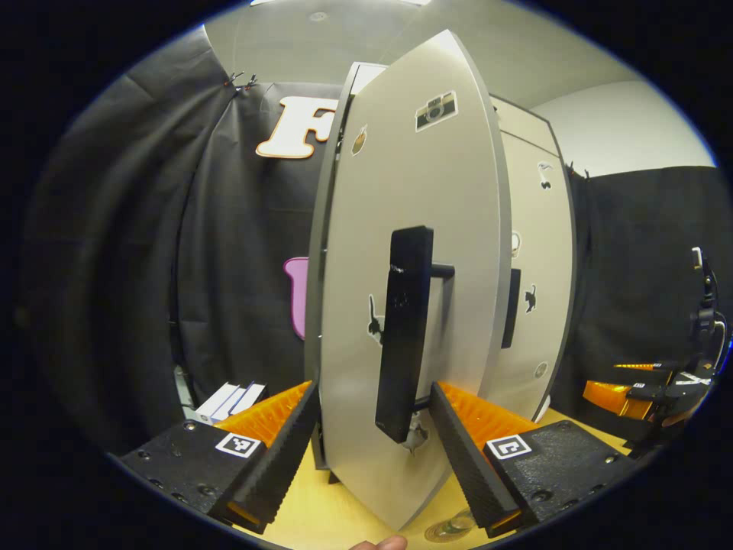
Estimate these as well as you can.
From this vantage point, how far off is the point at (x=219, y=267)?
59.8 cm
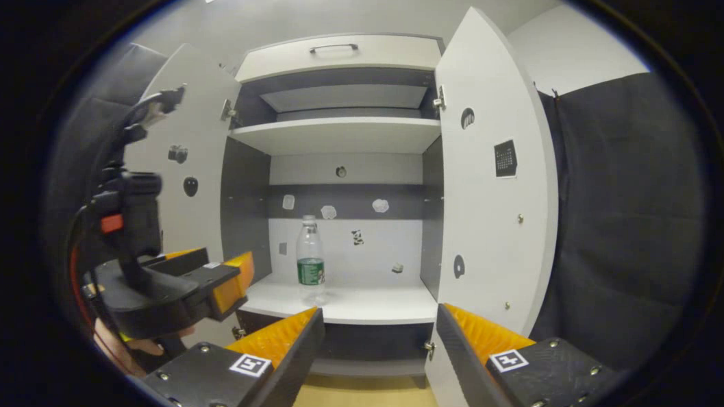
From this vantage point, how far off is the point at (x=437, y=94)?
43.2 cm
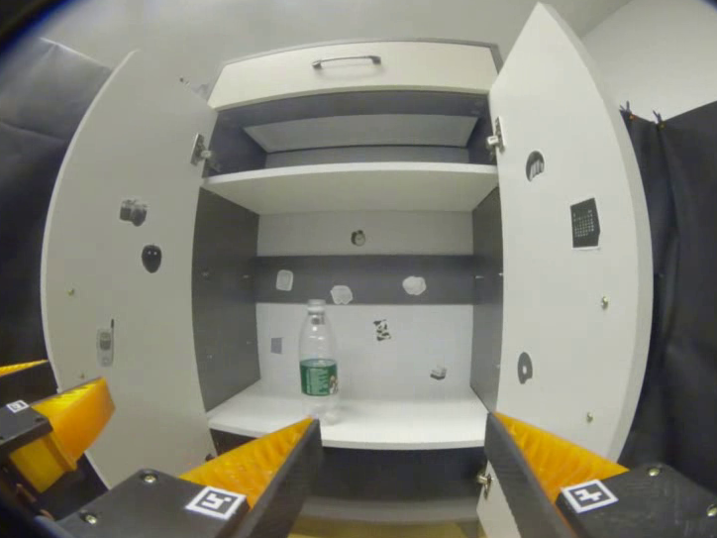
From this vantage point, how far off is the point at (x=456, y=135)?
65.3 cm
